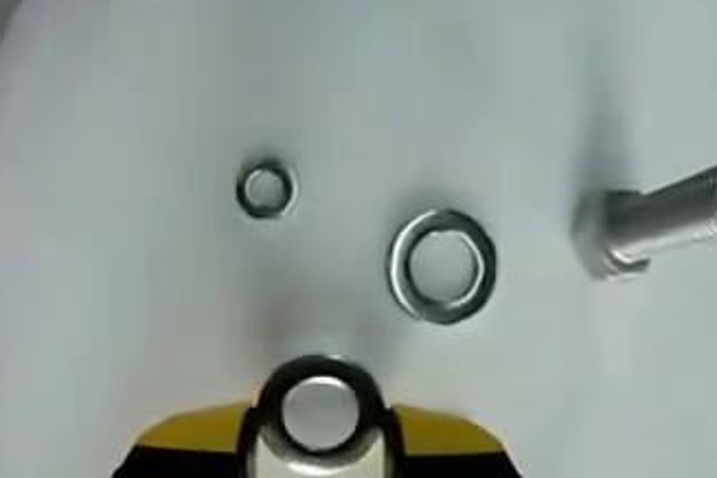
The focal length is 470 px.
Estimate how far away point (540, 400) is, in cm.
12.6
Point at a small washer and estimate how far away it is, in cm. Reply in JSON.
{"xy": [444, 220], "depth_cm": 13.9}
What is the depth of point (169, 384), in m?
0.130
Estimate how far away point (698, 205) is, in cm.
8.6
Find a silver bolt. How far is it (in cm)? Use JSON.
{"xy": [623, 224], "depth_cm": 11.7}
